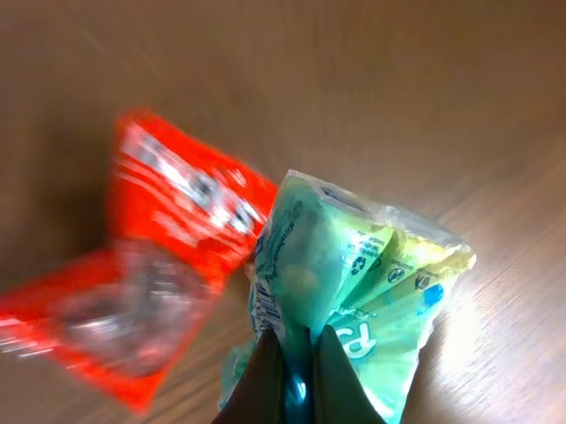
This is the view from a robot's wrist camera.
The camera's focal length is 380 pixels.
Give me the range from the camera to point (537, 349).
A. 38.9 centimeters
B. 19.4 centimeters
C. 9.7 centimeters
A

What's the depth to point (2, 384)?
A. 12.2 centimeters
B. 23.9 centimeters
B

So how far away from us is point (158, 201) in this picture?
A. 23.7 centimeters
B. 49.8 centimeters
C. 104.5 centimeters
A

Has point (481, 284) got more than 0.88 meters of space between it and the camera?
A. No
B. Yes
A

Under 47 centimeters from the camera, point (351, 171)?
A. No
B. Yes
B

